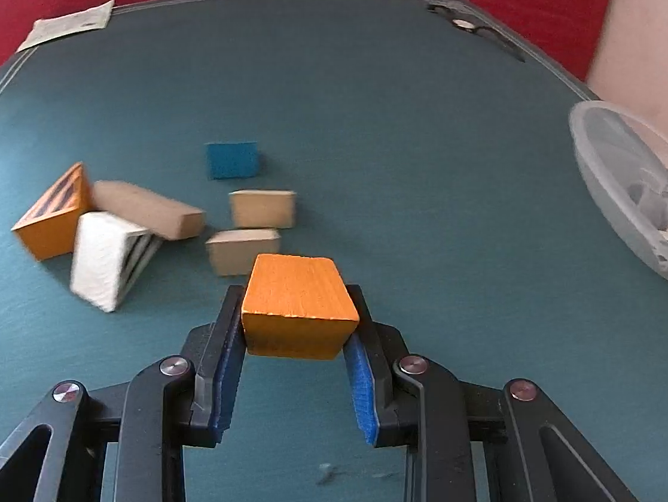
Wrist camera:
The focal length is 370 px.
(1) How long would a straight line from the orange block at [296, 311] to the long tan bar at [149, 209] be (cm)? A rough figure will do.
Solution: about 11 centimeters
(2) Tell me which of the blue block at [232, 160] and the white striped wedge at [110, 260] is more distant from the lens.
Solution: the blue block
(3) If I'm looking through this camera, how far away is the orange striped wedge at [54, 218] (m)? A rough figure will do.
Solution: about 0.15 meters
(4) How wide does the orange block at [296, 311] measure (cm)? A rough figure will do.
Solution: about 3 centimeters
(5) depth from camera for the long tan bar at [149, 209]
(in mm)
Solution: about 166 millimeters
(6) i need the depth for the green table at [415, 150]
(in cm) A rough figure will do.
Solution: about 24 centimeters
